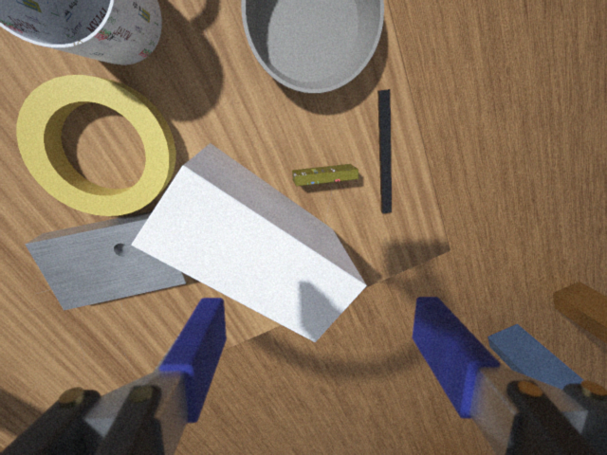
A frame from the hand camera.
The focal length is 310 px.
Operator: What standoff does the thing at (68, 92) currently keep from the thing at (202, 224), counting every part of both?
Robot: 0.011 m.
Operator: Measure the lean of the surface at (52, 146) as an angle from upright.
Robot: 0 degrees.
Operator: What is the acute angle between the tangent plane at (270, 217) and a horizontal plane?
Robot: 89 degrees.
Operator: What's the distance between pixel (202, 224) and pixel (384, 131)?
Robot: 0.199 m.
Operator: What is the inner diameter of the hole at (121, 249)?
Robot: 0.014 m.
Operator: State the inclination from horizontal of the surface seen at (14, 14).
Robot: 90 degrees.
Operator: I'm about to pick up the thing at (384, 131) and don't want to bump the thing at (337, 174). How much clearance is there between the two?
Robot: 0.031 m.
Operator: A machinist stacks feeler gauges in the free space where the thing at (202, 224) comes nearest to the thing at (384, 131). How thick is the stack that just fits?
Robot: 0.056 m.
